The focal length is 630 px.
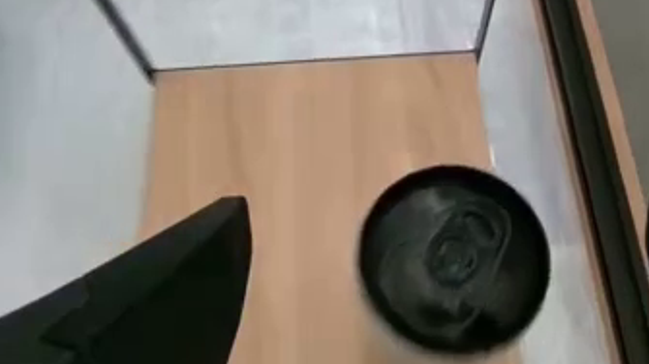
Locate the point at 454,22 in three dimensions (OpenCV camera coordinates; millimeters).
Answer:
(95, -117, 447)

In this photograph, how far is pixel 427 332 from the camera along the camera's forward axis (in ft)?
0.583

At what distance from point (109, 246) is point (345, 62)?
0.185m

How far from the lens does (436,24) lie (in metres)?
0.447

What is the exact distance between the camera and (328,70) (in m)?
0.389

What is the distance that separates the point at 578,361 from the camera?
13.92 inches

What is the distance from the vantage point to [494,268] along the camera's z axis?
0.596 feet

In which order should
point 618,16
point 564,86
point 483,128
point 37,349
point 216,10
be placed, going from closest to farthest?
point 37,349 → point 483,128 → point 564,86 → point 216,10 → point 618,16

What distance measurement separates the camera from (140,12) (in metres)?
0.471

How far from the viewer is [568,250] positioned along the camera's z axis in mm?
375

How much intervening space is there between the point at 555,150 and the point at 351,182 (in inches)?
5.56

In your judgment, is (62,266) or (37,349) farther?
(62,266)

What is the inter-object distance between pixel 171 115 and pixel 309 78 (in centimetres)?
8.5

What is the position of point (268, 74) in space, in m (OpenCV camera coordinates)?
(-0.034, -0.067, 0.392)

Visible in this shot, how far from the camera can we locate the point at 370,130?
372 millimetres

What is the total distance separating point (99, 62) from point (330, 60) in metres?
0.174

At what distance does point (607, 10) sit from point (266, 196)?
4.031ft

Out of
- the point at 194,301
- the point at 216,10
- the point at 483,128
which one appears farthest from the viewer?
the point at 216,10

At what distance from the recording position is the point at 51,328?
6.6 centimetres

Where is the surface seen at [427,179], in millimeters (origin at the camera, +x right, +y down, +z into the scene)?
(32, -1, 193)

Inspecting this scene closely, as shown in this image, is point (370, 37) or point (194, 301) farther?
point (370, 37)

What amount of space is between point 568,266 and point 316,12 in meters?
0.248
